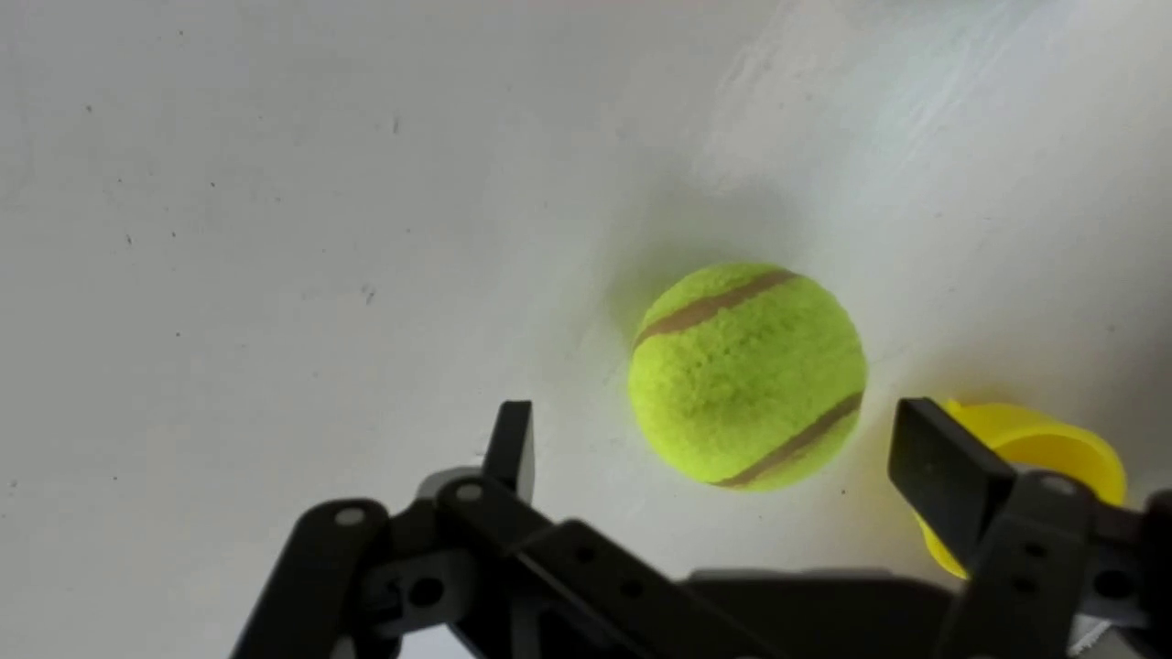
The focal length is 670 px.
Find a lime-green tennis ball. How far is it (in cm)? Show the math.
Position in the image: (747, 376)
Edges: (631, 350), (862, 400)
Span in pixels = √((862 − 631)² + (400 − 350)²) = 236 px
True span ≈ 6.2 cm
Depth = focal length × true span / span in pixels = 670 × 6.2 / 236 = 17.6 cm
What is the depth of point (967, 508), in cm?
13.0
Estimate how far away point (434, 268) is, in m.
0.206
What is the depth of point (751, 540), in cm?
25.7
